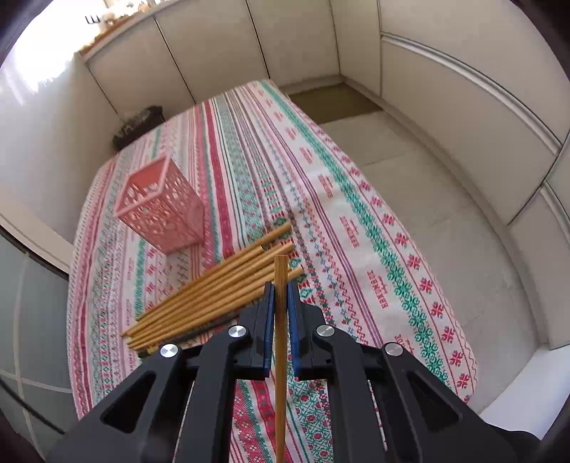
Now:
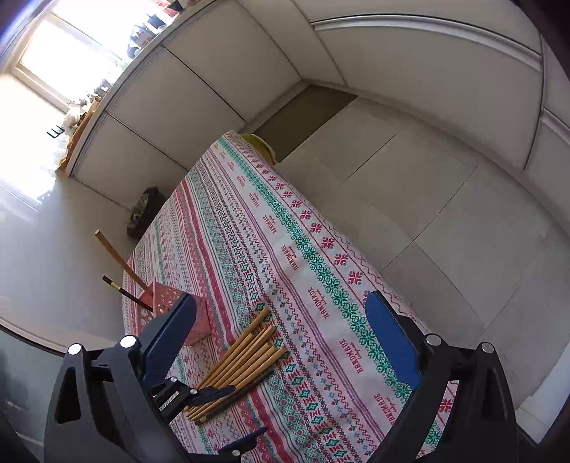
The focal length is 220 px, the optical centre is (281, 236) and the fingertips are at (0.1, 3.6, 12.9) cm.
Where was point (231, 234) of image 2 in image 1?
[255, 153]
